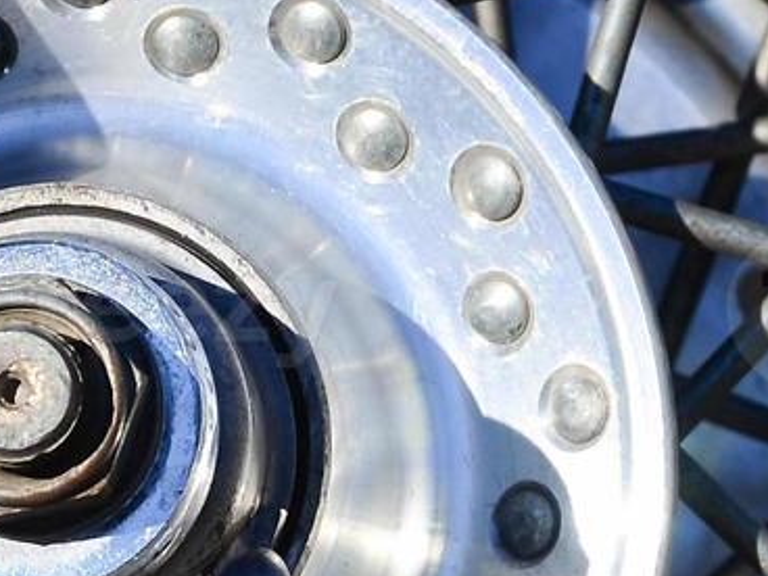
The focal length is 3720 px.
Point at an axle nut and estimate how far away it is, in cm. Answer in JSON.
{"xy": [34, 412], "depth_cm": 43.4}
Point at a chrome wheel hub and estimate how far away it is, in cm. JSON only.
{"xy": [374, 501], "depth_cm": 50.5}
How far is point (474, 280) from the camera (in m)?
0.495
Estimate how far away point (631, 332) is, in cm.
47.8
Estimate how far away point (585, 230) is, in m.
0.479
